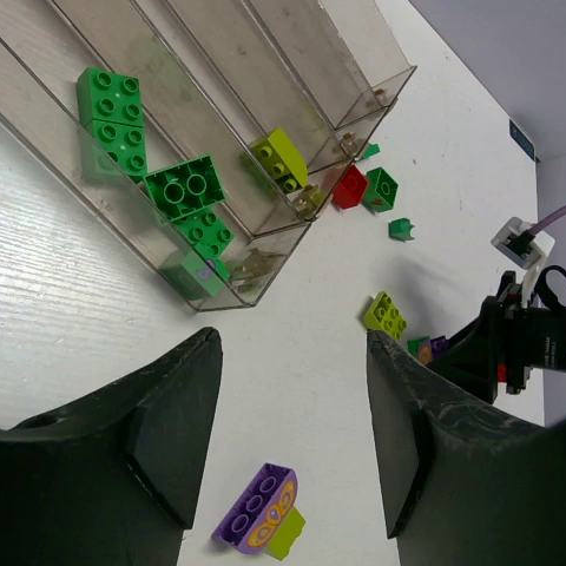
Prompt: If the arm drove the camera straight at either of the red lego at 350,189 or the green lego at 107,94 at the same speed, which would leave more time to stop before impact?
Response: the red lego

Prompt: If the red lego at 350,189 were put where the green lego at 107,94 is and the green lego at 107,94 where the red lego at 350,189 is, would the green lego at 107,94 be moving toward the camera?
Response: no

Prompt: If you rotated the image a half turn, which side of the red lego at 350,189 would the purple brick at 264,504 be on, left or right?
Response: right

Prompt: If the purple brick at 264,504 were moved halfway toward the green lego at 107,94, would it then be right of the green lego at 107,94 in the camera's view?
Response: yes

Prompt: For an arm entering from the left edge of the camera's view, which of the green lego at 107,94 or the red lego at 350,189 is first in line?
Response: the green lego

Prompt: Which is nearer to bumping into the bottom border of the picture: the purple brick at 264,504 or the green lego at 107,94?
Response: the purple brick

